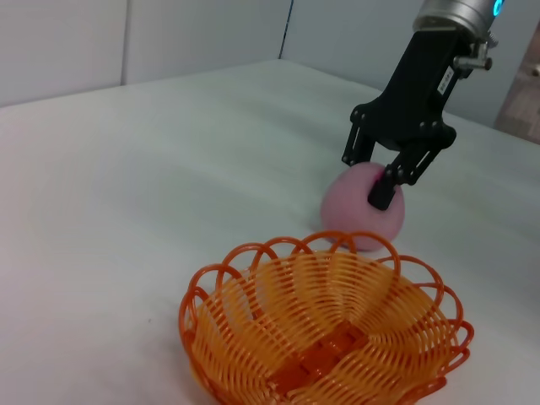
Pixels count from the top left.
nearer the camera, the spot at pixel (37, 153) or the spot at pixel (193, 313) - The spot at pixel (193, 313)
the spot at pixel (244, 375) distance from viewpoint - 9.7 inches
front-most of the spot at pixel (165, 334), the spot at pixel (237, 24) - The spot at pixel (165, 334)
viewer distance to the spot at pixel (100, 192) - 15.1 inches
